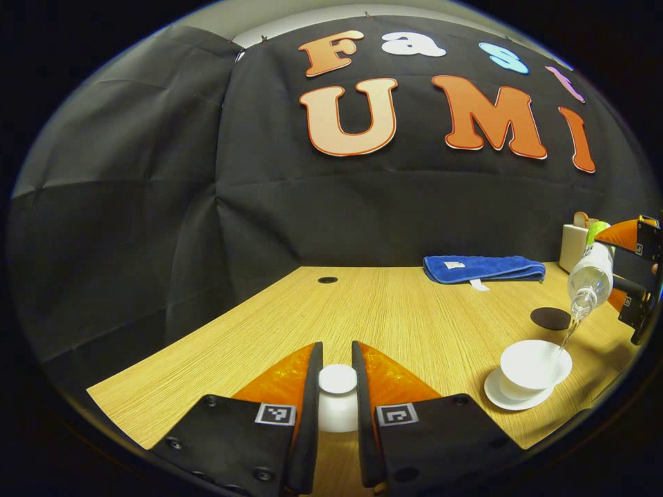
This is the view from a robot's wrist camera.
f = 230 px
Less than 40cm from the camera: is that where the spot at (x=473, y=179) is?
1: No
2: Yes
1
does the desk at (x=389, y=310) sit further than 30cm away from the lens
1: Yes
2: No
1
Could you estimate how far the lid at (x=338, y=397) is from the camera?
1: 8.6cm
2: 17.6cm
1
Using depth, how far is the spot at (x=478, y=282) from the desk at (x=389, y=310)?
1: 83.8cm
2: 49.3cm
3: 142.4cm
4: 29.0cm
4
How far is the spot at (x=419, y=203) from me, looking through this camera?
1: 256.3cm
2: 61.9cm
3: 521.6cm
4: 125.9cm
2
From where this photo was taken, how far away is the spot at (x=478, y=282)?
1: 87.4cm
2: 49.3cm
2
